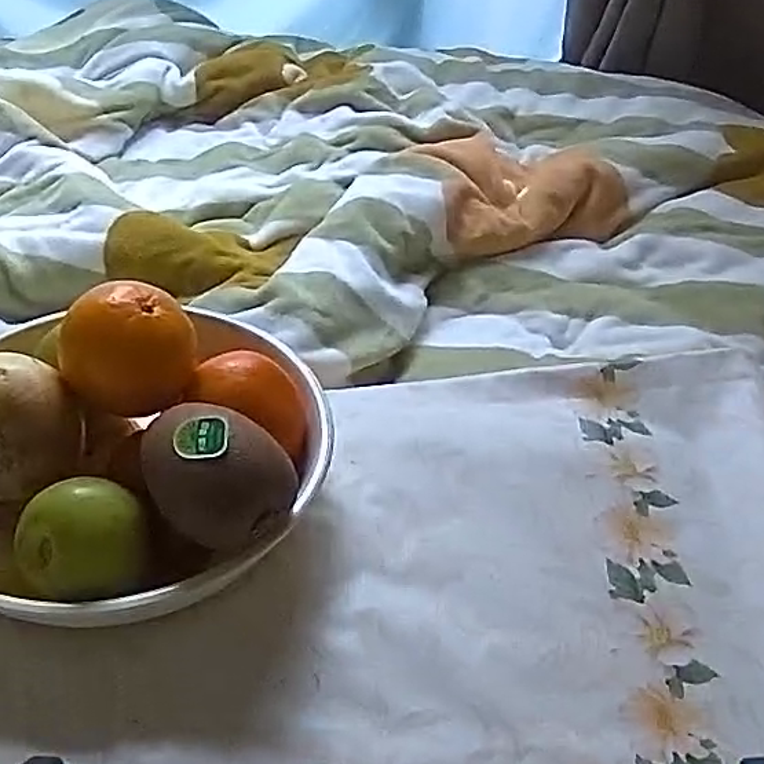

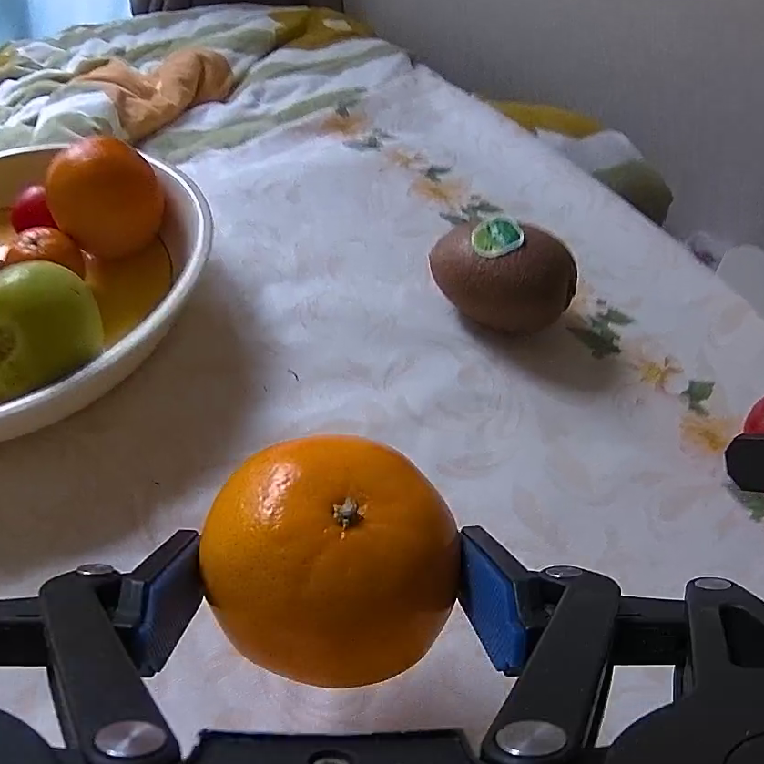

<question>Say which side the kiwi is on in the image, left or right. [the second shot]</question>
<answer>right</answer>
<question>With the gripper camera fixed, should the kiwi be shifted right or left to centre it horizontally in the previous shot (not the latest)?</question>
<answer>right</answer>
